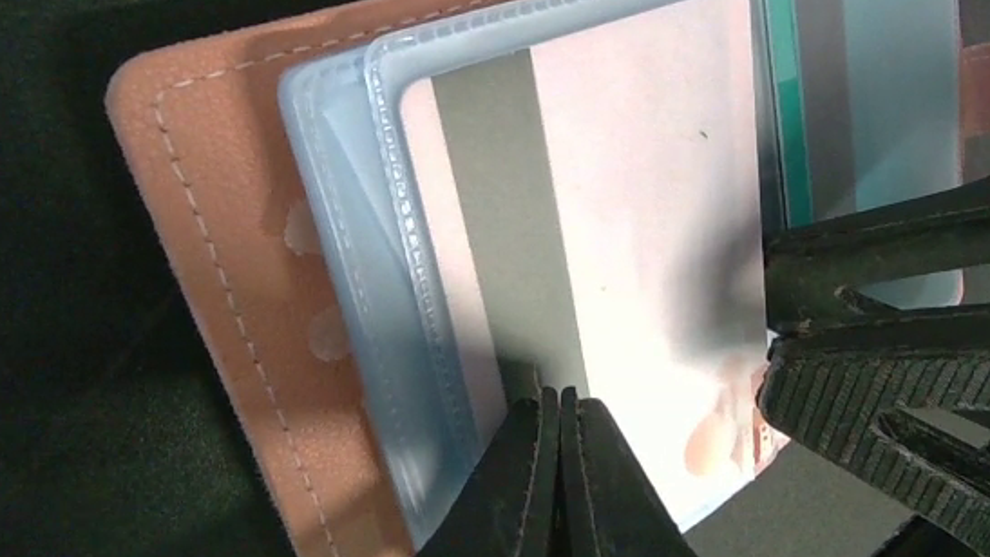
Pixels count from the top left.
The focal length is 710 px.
1. Quick check: fingertips to the pale card at (643, 201), along the approach axis, how far?
19 mm
2. sideways offset the teal card at (878, 93) vs gripper
60 mm to the right
3. Sideways adjustment for the pale card at (643, 201)?
12 mm to the right
4. How far is it, along the gripper's heading, from the fingertips to the teal card at (878, 93)?
58 mm
5. Vertically, in the tool's frame, how far is it from the tool tip's line to the teal card at (878, 93)?
29 mm up
